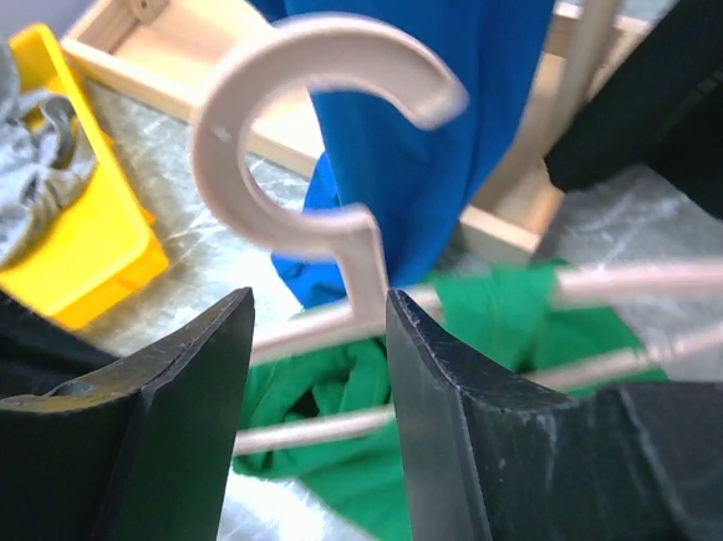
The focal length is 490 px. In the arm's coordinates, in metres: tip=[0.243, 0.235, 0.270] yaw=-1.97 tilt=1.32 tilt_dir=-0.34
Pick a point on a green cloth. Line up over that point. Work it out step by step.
Green cloth: at (500, 314)
Going straight down, the gripper lands at: (356, 344)
Error right in the picture ≈ 0.057 m
Error up in the picture ≈ 0.007 m
Picture right, in the arm's axes = (cos(yaw), sin(yaw)) = (cos(-1.97), sin(-1.97)) = (-0.389, -0.921)
Picture up, in the arm's axes = (-sin(yaw), cos(yaw)) = (0.921, -0.389)
Move = error right × picture right + error up × picture up = 0.057 × (-0.389, -0.921) + 0.007 × (0.921, -0.389) = (-0.016, -0.055) m
Goal = tip + move = (0.243, 0.235) + (-0.016, -0.055) = (0.227, 0.180) m
Distance to move = √((-0.016)² + (-0.055)²) = 0.057 m
Lined up before moving (within 0.02 m)? 0.057 ≥ 0.02, so no
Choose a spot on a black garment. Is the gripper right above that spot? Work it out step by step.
Black garment: at (655, 115)
Going straight down, the gripper lands at: (356, 344)
Error right in the picture ≈ 0.175 m
Error up in the picture ≈ 0.153 m
Picture right, in the arm's axes = (cos(yaw), sin(yaw)) = (cos(-1.97), sin(-1.97)) = (-0.389, -0.921)
Picture up, in the arm's axes = (-sin(yaw), cos(yaw)) = (0.921, -0.389)
Move = error right × picture right + error up × picture up = 0.175 × (-0.389, -0.921) + 0.153 × (0.921, -0.389) = (0.073, -0.221) m
Goal = tip + move = (0.243, 0.235) + (0.073, -0.221) = (0.316, 0.014) m
Distance to move = √(0.073² + (-0.221)²) = 0.233 m
Lined up (within 0.02 m)? 0.233 ≥ 0.02, so no
